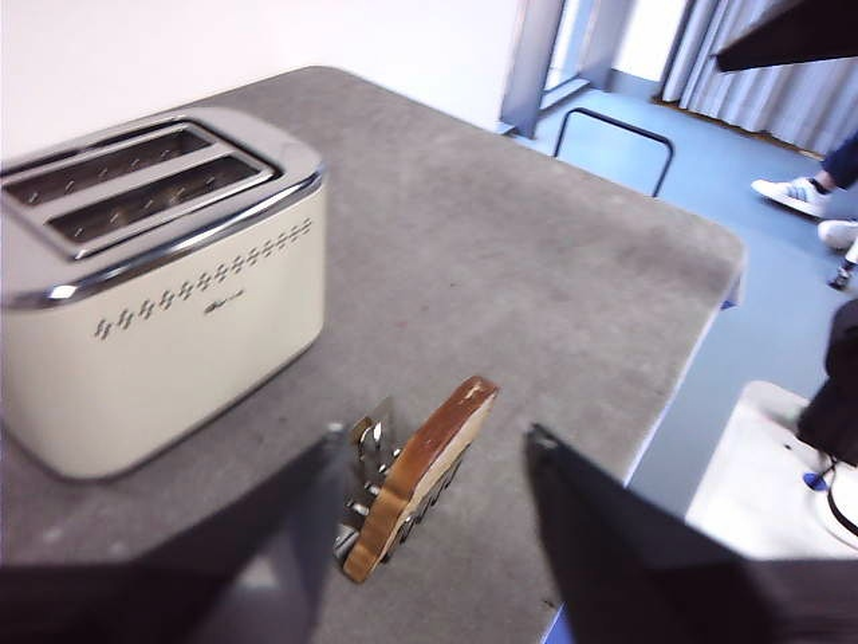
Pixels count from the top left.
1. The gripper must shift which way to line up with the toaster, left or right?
Left.
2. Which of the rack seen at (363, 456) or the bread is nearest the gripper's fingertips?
The bread.
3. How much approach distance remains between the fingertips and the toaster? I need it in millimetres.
239mm.
